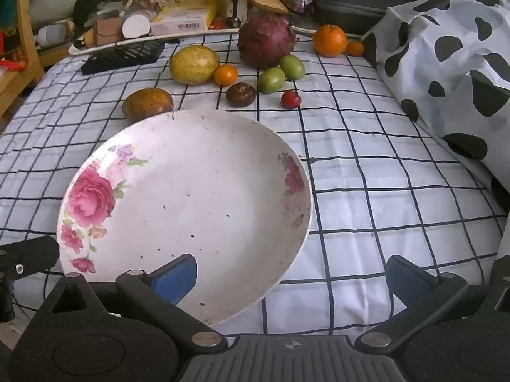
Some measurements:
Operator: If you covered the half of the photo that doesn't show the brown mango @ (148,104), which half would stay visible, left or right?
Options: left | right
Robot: left
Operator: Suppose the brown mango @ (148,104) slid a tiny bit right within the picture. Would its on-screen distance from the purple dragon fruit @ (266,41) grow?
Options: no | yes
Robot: no
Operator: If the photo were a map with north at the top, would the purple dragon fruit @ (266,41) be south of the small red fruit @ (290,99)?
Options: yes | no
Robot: no
